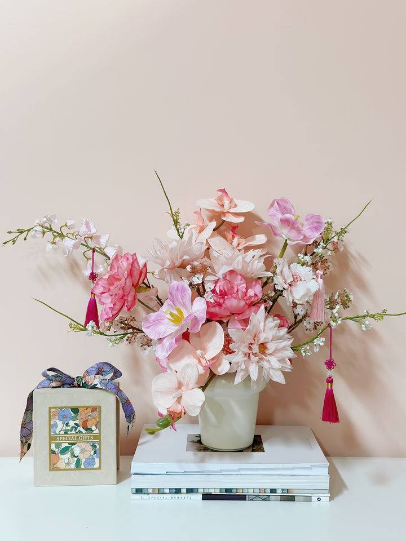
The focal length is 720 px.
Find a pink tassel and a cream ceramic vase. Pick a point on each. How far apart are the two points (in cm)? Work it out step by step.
Pink tassel: at (92, 299), depth ≈ 110.8 cm
Cream ceramic vase: at (229, 413), depth ≈ 104.6 cm
Difference across the image ≈ 26.4 cm
Depth difference = 110.8 - 104.6 = 6.2 cm
Total distance = sqrt(difference across the image^2 + depth difference^2) = sqrt(26.4^2 + 6.2^2) = 27.1 cm
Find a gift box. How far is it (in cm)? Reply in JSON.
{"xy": [75, 427], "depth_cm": 106.7}
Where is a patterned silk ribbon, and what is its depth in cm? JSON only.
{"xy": [86, 381], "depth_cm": 107.4}
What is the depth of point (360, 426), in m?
1.178
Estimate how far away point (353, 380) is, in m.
1.172
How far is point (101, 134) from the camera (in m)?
1.156
